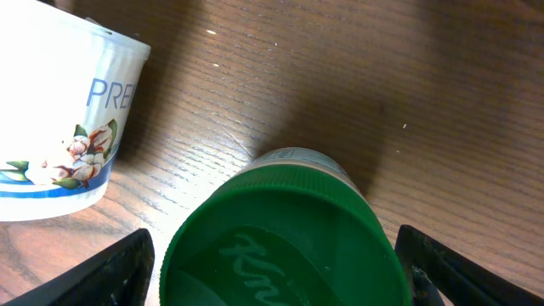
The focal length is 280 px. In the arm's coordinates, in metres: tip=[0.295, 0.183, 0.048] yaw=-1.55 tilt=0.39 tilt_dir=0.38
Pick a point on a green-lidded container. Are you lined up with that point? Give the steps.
Green-lidded container: at (280, 245)
Spot straight below the gripper: (268, 253)
Error right in the image ≈ 0.006 m
Error up in the image ≈ 0.013 m
Image right, in the arm's axes = (cos(yaw), sin(yaw)) = (cos(-1.55), sin(-1.55)) = (0.021, -1.000)
Image up, in the arm's axes = (-sin(yaw), cos(yaw)) = (1.000, 0.021)
Move = error right × image right + error up × image up = 0.006 × (0.021, -1.000) + 0.013 × (1.000, 0.021) = (0.013, -0.006) m
Target = tip + move = (0.295, 0.183) + (0.013, -0.006) = (0.308, 0.177) m
Distance to move = √(0.013² + (-0.006)²) = 0.014 m
Lined up (within 0.02 m)? 0.014 < 0.02, so yes
